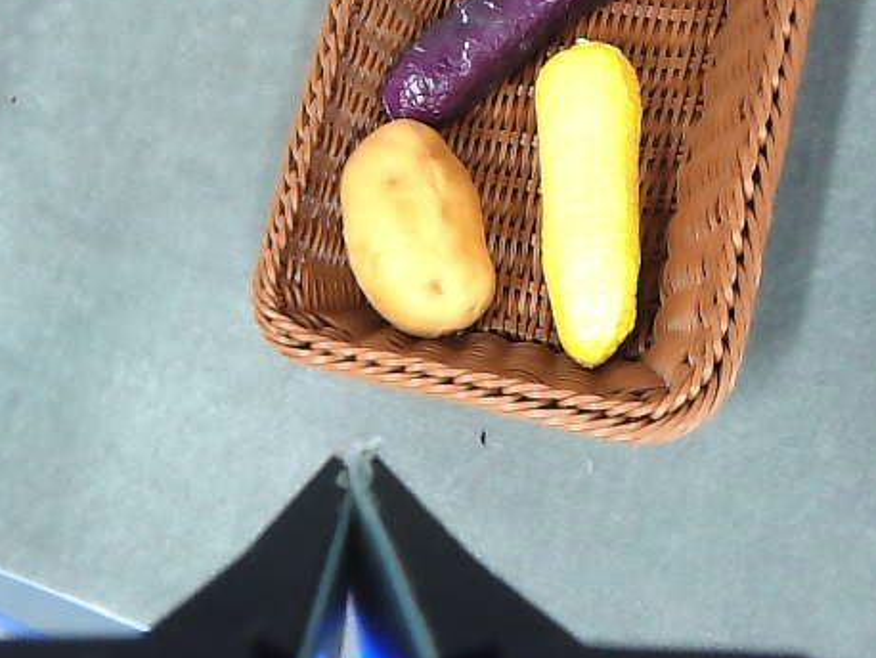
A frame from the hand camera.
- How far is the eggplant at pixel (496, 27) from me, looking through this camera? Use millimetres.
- 361 millimetres
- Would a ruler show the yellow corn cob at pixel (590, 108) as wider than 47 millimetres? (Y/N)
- N
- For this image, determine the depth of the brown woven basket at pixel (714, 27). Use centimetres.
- 37.5 centimetres
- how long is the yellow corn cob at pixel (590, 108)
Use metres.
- 0.130 metres
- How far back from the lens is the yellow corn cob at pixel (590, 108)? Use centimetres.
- 34.0 centimetres
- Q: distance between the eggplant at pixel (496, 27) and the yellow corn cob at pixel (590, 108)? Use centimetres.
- 5.5 centimetres
